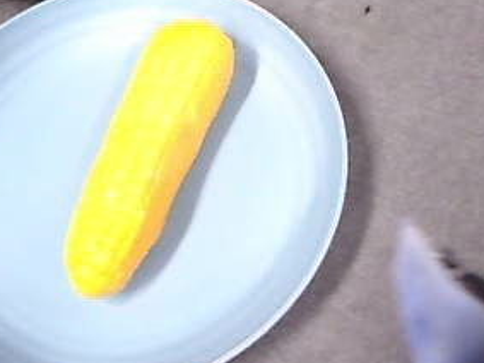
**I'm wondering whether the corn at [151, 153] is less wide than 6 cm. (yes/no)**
Yes

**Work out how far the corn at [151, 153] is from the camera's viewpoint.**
12.4 in

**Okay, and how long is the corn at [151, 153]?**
5.2 in

